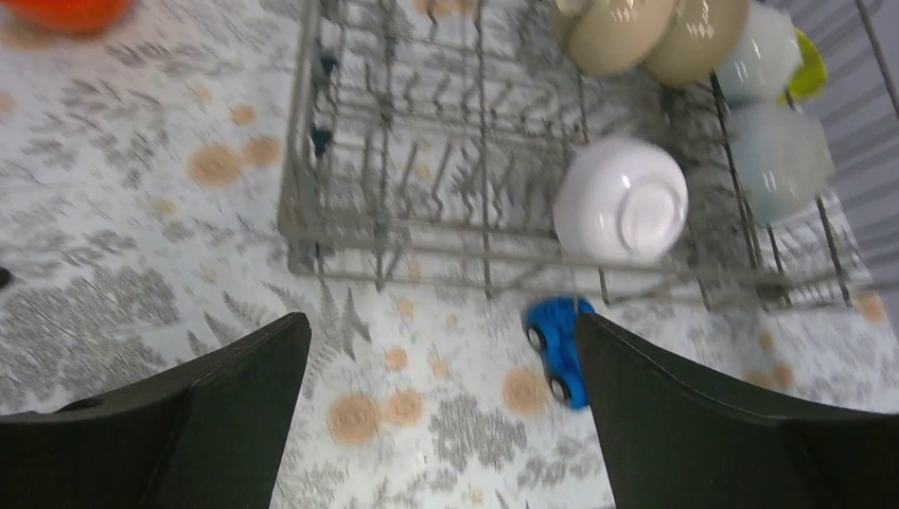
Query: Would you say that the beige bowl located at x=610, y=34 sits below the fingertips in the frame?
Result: No.
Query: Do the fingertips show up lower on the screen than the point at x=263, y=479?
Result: No.
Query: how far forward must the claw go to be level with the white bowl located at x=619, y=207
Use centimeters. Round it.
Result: Approx. 16 cm.
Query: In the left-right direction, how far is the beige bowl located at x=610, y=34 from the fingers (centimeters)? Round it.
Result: About 14 cm to the right, I think.
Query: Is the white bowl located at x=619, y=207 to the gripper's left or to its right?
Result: Right, I think.
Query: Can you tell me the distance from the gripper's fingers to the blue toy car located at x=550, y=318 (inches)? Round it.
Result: My estimate: 10 in.
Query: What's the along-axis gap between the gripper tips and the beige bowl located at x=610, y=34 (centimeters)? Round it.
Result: About 32 cm, forward only.
